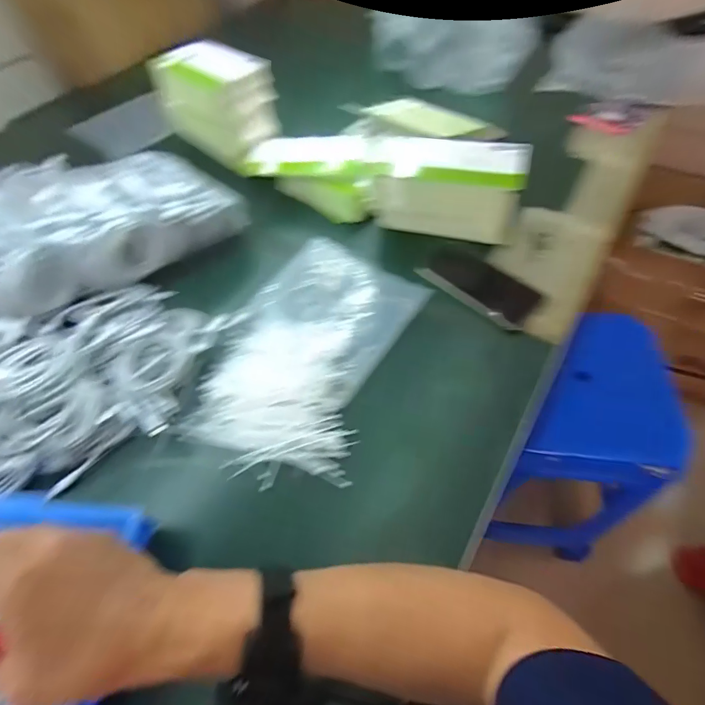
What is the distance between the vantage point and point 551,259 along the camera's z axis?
52.7 cm

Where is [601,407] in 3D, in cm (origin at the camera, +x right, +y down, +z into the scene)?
(42.1, 9.3, 66.5)

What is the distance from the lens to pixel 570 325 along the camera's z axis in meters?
0.495

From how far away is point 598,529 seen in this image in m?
0.832

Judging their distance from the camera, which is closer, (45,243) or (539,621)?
(539,621)

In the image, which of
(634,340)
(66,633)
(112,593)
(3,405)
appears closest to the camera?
(66,633)

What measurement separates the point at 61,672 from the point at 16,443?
0.919 ft

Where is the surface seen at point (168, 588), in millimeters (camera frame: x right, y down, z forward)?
(-120, 154, 257)

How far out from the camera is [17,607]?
0.702ft

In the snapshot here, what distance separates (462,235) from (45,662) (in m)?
0.581

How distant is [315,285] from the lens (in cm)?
52.5

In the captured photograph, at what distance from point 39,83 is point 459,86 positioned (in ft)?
3.046

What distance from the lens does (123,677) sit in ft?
0.742

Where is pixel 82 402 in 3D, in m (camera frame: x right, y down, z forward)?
(-0.286, 0.053, 0.416)

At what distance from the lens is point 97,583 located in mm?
240

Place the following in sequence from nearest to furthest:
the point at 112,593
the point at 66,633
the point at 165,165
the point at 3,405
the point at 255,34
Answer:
1. the point at 66,633
2. the point at 112,593
3. the point at 3,405
4. the point at 165,165
5. the point at 255,34

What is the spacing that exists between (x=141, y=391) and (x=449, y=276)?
0.437 m

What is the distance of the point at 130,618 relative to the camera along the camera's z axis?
234 mm

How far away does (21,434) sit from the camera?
41.1cm

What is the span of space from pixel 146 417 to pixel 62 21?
0.979 metres

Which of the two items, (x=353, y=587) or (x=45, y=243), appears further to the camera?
(x=45, y=243)

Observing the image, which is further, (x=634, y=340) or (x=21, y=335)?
(x=634, y=340)

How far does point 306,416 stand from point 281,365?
0.247ft
